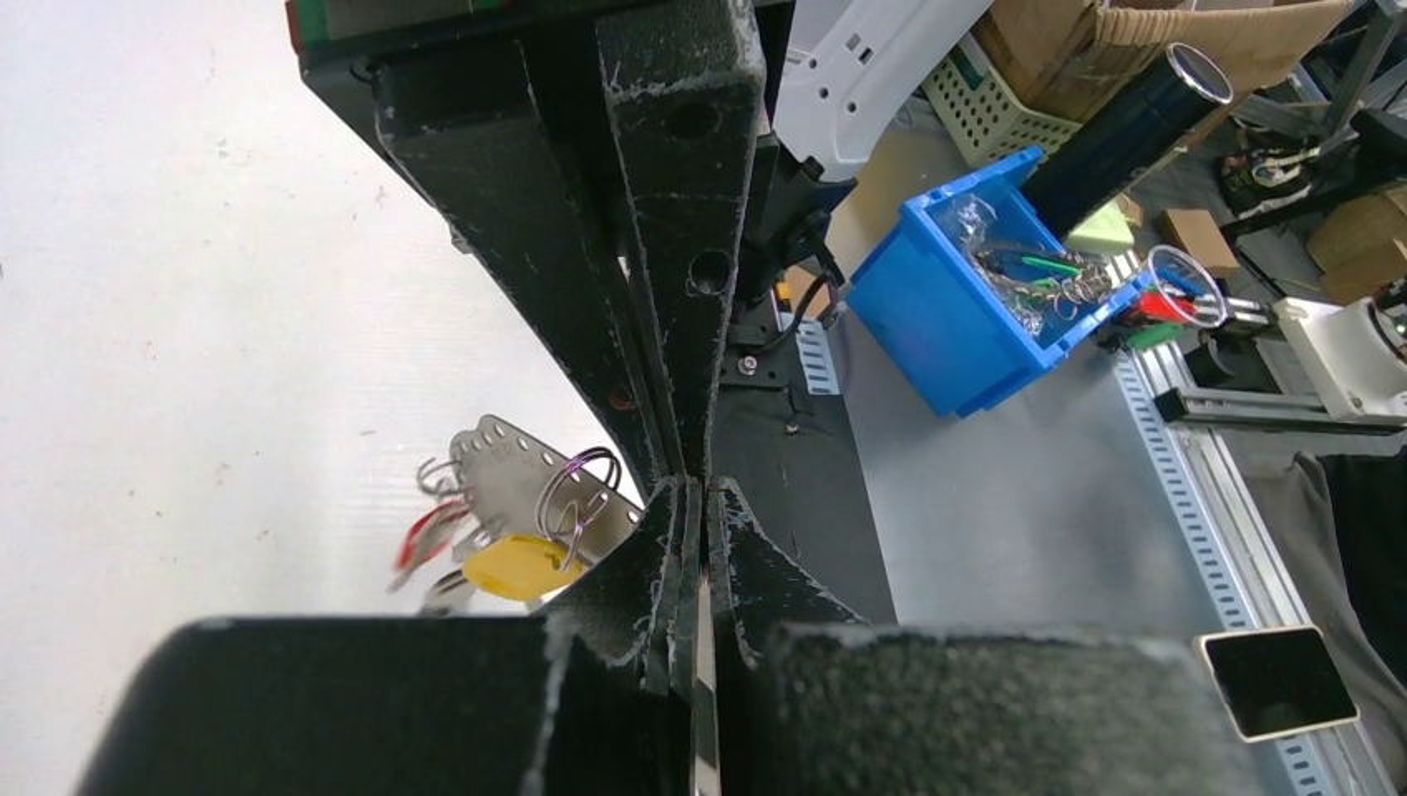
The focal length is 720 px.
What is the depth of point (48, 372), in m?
0.358
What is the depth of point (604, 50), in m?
0.091
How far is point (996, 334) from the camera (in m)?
0.506
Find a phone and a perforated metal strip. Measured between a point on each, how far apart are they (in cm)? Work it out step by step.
Phone: at (1286, 697), depth ≈ 58.2 cm
Perforated metal strip: at (1203, 543), depth ≈ 64.6 cm
Gap across the image ≈ 11.7 cm
Depth gap = 64.6 − 58.2 = 6.4 cm
Straight-line distance = √(gap across the image² + depth gap²) = √(11.7² + 6.4²) = 13.3 cm
